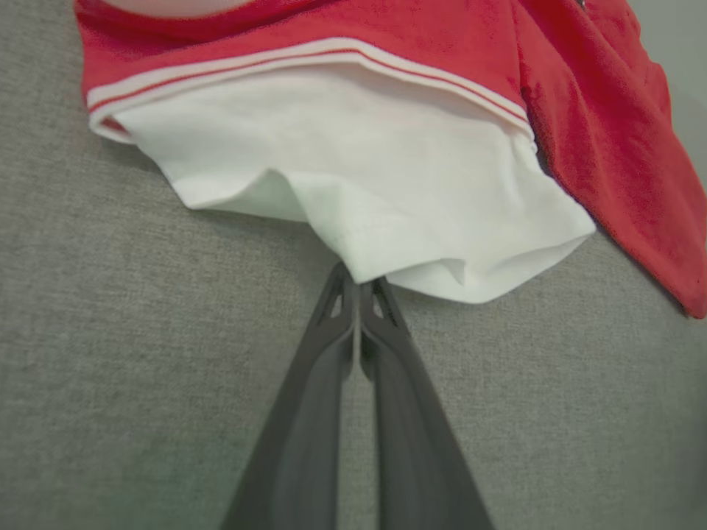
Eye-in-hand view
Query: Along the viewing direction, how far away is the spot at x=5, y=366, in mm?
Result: Close to 85 mm.
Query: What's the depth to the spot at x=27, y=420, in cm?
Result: Around 8.5 cm.
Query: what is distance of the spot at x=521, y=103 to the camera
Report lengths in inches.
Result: Maybe 6.1 in.
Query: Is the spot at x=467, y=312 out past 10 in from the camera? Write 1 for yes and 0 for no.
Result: 0
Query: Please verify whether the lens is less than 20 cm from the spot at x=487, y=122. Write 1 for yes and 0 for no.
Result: 1
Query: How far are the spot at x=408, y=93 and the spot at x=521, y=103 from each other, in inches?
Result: Looks like 2.3 in.
